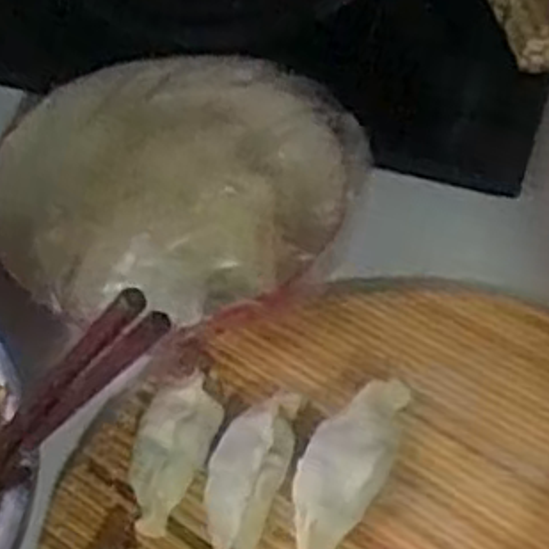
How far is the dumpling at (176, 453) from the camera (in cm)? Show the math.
Edge pixels: (205, 374), (135, 531)
Real size: about 8.2 cm
Size in the image = sqrt((205 - 135)^2 + (531 - 374)^2) = 172 px
Focal length: about 1090 px
Distance from the camera = focal length * real size / size in the image = 1090 * 8.2 / 172 = 52.0 cm
